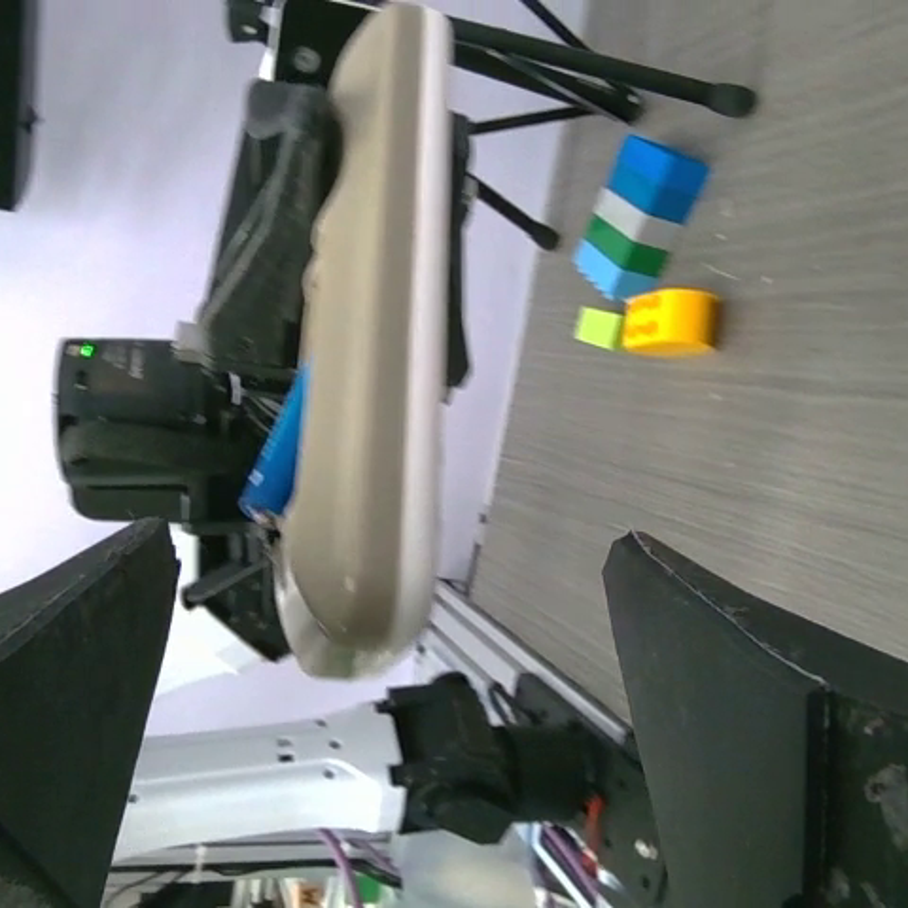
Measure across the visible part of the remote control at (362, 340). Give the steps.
Real size ≈ 2.6 cm
Endpoints: (302, 338), (448, 345)
Size in the image = √((448 - 302)² + (345 - 338)²) = 146 px
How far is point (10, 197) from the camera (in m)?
0.599
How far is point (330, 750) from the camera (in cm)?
47.8
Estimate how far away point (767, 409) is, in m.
0.455
